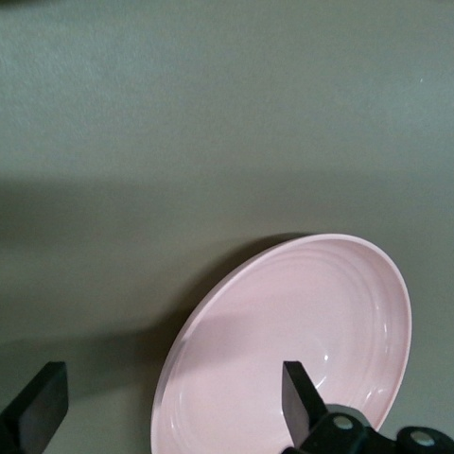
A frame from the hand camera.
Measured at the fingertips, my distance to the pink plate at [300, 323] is 11 centimetres.
